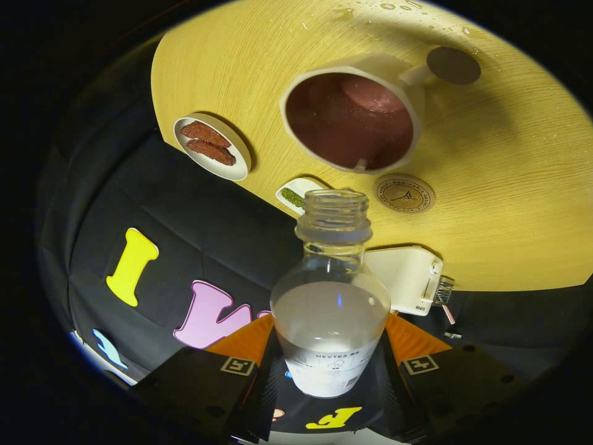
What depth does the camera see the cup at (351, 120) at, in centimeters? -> 15.9 cm
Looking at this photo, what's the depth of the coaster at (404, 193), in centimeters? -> 26.7 cm
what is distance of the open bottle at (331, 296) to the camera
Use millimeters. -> 85 mm
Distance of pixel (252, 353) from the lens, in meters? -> 0.081 m
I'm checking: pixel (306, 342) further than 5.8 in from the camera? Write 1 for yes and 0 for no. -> 0
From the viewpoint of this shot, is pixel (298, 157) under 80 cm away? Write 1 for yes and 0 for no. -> 1
